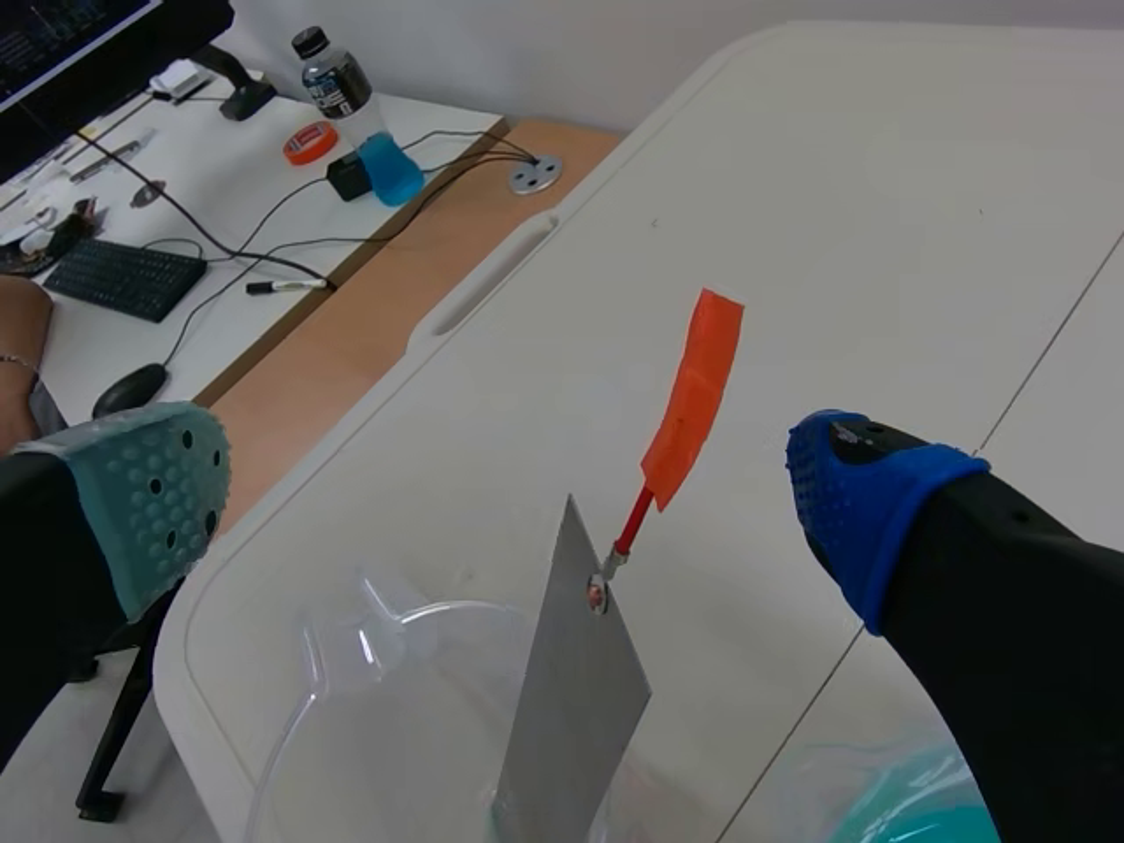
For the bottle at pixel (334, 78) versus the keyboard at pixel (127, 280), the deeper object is the keyboard.
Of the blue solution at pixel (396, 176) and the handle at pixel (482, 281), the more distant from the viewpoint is the blue solution.
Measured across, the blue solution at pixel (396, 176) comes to 58 millimeters.
